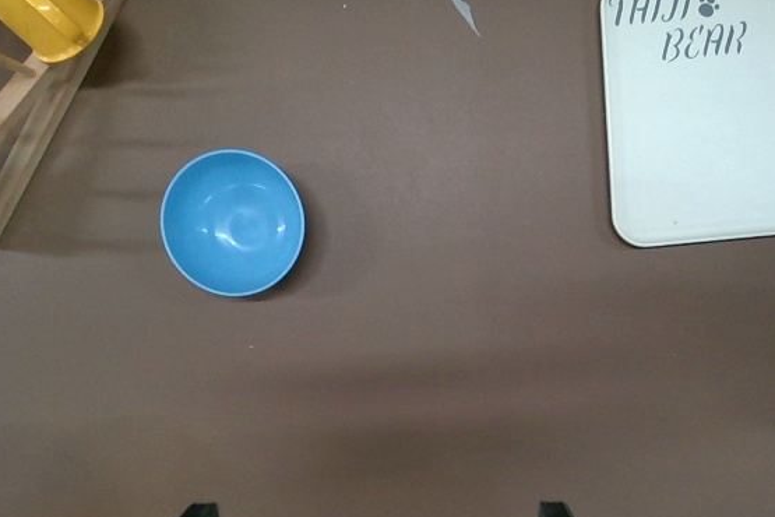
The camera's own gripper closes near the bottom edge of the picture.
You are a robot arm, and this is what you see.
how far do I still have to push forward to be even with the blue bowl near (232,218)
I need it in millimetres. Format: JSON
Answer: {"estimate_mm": 384}
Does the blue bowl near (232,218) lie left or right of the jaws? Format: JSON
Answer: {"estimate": "left"}
